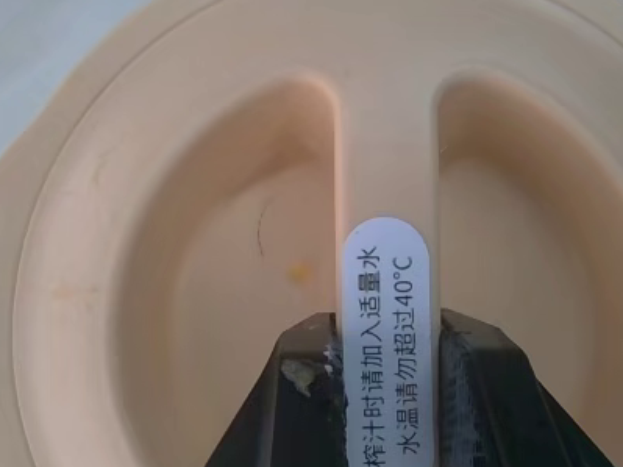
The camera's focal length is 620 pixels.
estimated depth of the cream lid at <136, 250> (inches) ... 4.3
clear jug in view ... False.
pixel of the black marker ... Can't see any black marker.
